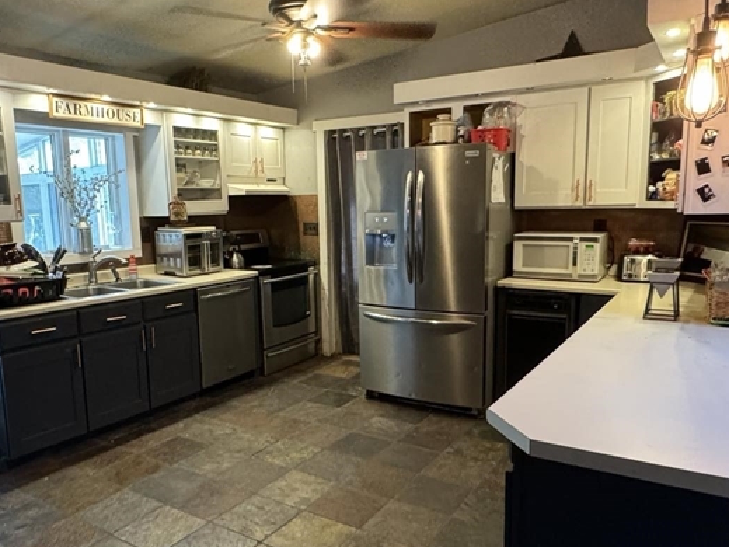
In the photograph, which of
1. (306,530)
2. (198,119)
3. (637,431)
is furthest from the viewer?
(198,119)

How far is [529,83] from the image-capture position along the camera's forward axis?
3.74 meters

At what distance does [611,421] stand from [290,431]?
247cm

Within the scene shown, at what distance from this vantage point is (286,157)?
17.0ft

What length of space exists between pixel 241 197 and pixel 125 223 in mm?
1194

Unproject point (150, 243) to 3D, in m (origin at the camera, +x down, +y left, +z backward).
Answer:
(-0.23, 1.65, -4.28)

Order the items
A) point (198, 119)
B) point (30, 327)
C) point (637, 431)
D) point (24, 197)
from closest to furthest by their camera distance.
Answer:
point (637, 431), point (30, 327), point (24, 197), point (198, 119)

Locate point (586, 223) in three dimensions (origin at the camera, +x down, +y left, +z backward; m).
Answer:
(-0.34, -1.54, -4.01)

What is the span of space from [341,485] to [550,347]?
1586 mm

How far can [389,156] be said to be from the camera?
3.73 meters

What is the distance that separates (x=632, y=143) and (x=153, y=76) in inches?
136

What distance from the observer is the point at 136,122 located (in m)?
3.88

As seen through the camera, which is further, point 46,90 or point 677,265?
point 46,90

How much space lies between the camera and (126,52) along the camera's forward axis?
3.87 meters

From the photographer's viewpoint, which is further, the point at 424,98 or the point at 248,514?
the point at 424,98

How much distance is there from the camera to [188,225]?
460 cm

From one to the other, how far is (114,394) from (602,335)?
9.10 feet

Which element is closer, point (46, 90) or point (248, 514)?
point (248, 514)

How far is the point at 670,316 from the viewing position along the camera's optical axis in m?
2.47

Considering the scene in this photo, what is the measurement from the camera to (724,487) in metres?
1.07

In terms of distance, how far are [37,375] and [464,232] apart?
103 inches

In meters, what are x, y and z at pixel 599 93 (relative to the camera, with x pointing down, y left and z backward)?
(-1.11, -1.45, -3.61)

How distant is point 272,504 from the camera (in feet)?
8.61
